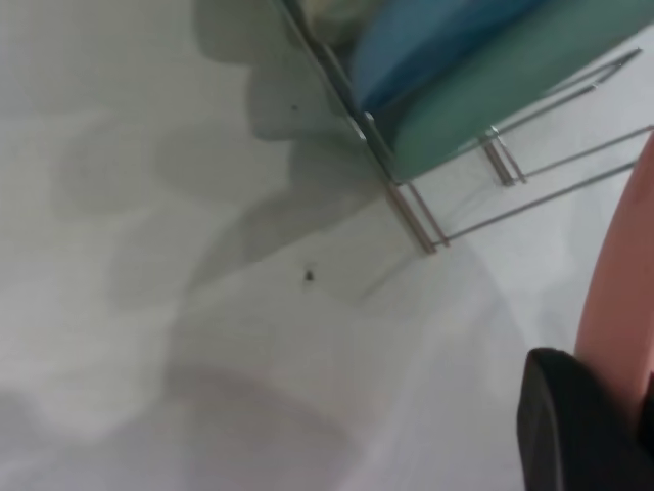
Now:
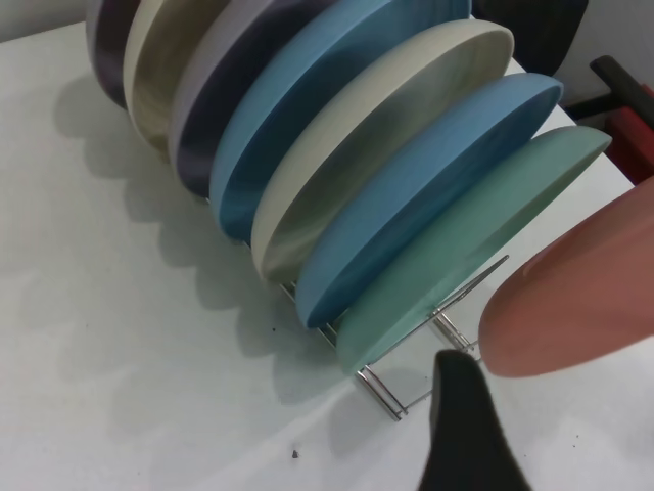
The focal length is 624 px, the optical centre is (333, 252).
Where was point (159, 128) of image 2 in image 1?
out of view
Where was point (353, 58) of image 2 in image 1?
out of view
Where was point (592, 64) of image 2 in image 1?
out of view
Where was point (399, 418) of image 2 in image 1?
[434, 251]
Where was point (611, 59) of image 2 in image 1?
out of view
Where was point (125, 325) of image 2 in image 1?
[88, 51]
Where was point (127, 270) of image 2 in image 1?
out of view
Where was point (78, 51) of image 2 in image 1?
out of view
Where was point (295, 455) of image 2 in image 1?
[309, 277]
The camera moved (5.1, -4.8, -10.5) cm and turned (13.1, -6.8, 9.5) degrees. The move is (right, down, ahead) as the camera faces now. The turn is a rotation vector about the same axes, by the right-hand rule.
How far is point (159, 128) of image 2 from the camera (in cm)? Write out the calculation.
Match in image 1: out of view, so can't triangulate
Depth by eye ~ 37.3 cm
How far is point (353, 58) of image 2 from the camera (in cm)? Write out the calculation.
Match in image 1: out of view, so can't triangulate
Depth by eye ~ 32.3 cm
